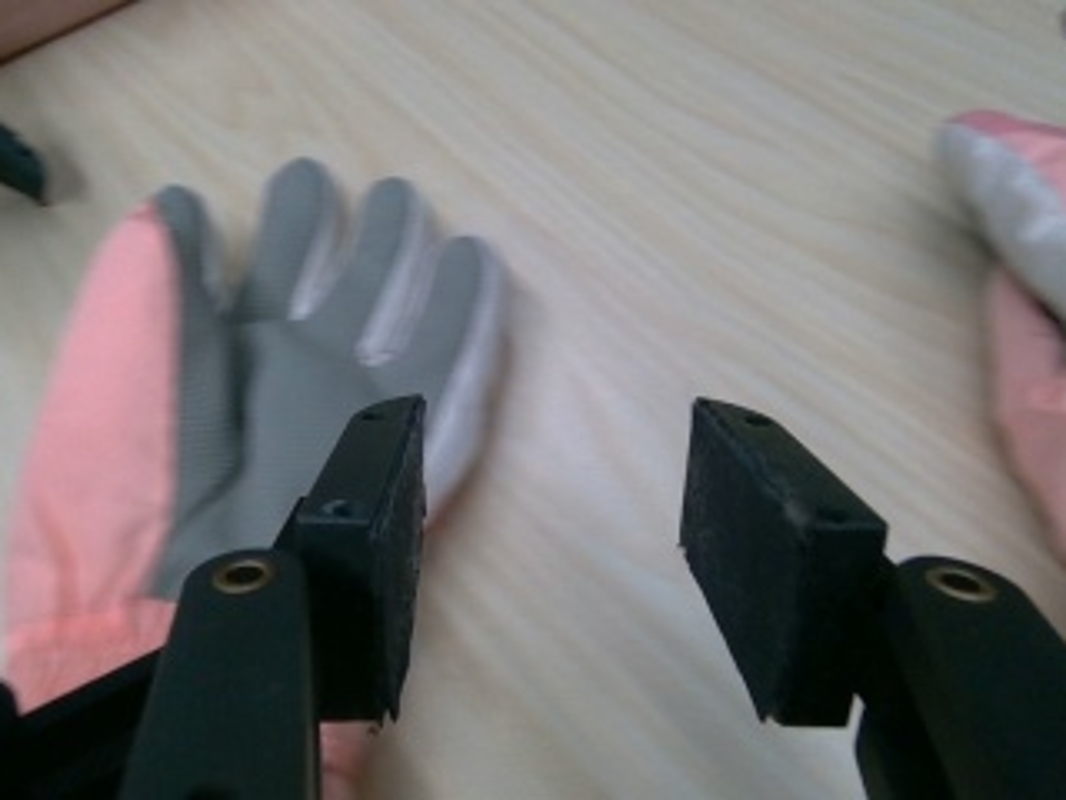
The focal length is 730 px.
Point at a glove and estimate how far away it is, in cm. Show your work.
Pixel: (218, 371)
Endpoints: (20, 485), (496, 260)
Apparent span = √((496 − 20)² + (485 − 260)²) = 526 px
True span ≈ 13.2 cm
Distance from the camera = focal length × true span / apparent span = 730 × 13.2 / 526 = 18.3 cm
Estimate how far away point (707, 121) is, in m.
0.26
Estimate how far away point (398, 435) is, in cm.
9.0
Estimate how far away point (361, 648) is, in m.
0.07
